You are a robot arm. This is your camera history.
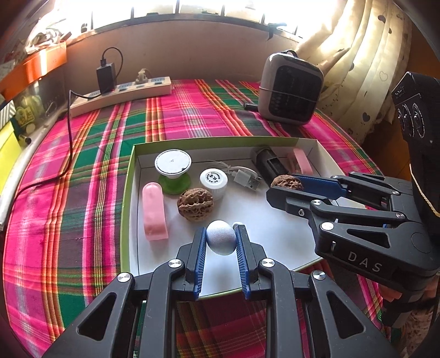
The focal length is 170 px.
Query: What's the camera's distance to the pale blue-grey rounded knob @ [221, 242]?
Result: About 10.7 cm from the camera.
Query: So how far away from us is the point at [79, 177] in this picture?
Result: I'd estimate 16.1 cm.
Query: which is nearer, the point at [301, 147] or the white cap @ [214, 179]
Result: I'd say the white cap @ [214, 179].
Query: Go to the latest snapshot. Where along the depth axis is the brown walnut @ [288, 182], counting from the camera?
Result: I'd estimate 13.8 cm.
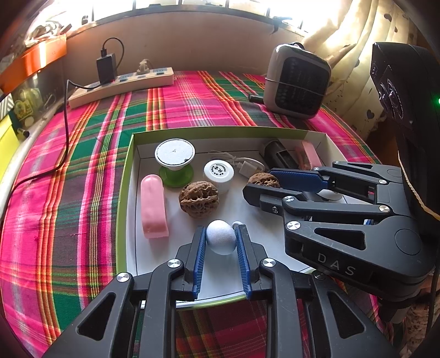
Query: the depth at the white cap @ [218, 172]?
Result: Around 14.6 cm.
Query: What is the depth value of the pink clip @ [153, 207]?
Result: Looks like 11.3 cm.
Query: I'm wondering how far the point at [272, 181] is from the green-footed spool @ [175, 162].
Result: That's roughly 8.3 cm.
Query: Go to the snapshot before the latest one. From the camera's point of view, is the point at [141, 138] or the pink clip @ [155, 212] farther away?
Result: The point at [141, 138], I'd say.
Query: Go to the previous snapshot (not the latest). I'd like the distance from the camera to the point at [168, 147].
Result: I'd estimate 16.9 cm.
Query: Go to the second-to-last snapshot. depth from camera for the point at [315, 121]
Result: 35.1 cm or so.
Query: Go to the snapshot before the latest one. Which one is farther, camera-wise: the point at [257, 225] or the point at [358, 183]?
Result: Looks like the point at [257, 225].
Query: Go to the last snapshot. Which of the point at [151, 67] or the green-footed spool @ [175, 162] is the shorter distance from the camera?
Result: The nearer one is the green-footed spool @ [175, 162].
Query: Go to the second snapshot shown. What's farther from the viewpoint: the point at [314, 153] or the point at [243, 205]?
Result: My answer is the point at [314, 153].
